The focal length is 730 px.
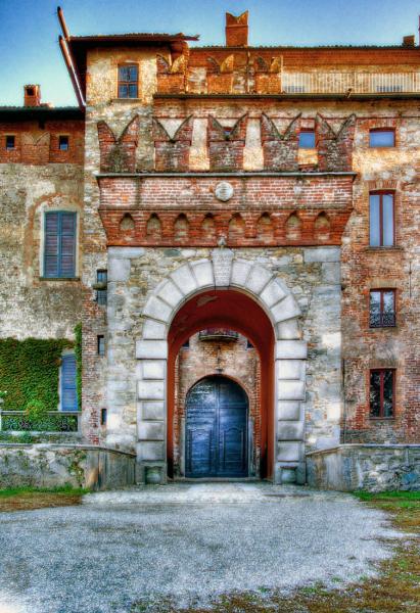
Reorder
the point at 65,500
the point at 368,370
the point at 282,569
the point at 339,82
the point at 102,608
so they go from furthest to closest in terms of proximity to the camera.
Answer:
1. the point at 339,82
2. the point at 368,370
3. the point at 65,500
4. the point at 282,569
5. the point at 102,608

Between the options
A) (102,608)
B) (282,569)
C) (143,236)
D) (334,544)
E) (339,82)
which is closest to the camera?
(102,608)

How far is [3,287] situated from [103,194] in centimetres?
1480

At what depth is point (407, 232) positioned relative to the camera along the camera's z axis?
25.6m

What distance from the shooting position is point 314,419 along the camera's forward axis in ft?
42.9

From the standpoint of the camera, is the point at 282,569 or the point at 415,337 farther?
the point at 415,337

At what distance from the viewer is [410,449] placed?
10500mm

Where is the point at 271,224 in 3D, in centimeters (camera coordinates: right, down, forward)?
(113, -151, 1351)

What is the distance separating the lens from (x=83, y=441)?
81.1 feet

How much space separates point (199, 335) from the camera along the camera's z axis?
2802 centimetres

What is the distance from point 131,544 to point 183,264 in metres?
7.41

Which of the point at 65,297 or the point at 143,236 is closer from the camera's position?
the point at 143,236

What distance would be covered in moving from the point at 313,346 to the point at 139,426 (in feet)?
11.2

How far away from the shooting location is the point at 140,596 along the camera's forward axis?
4.98m

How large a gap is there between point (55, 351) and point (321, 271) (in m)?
15.4

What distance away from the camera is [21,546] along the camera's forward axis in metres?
6.49

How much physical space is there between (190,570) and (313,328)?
26.4ft

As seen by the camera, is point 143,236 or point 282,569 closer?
point 282,569

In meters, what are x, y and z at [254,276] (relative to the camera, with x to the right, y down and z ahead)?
(0.82, -0.55, 13.44)

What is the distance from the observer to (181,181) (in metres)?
13.4

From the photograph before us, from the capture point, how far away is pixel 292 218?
44.3 feet

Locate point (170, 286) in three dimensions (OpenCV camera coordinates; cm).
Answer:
(-73, -36, 1340)

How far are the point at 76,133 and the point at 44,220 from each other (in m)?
3.47
